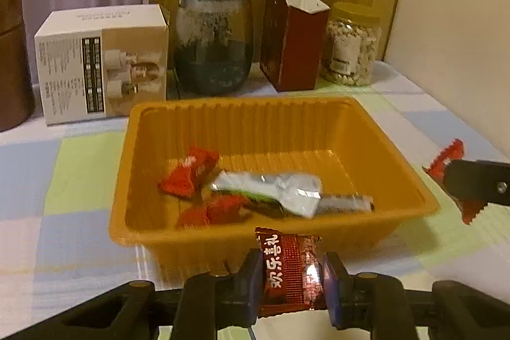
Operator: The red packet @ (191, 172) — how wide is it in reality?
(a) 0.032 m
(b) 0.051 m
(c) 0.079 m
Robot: a
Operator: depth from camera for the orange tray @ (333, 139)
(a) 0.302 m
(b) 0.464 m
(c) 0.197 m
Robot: b
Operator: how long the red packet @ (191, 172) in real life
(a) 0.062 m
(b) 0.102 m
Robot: a
